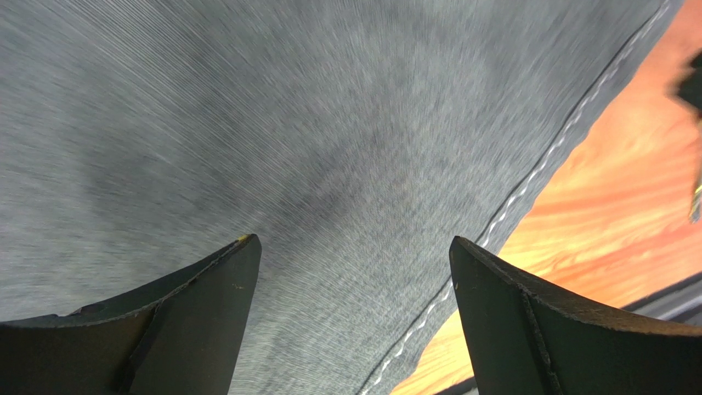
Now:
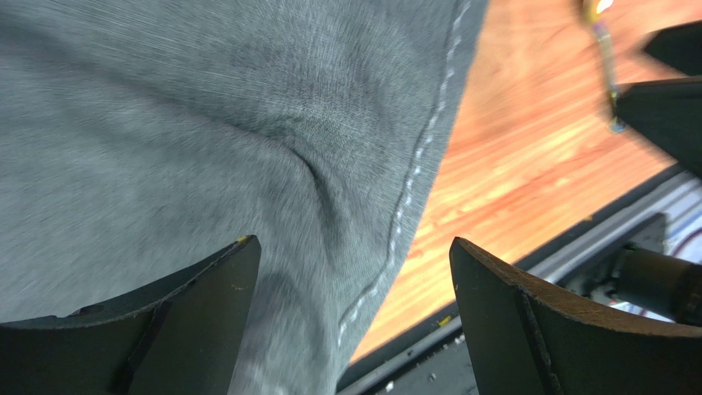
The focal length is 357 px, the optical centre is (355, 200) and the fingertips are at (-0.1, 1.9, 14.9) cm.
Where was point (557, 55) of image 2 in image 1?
[669, 143]
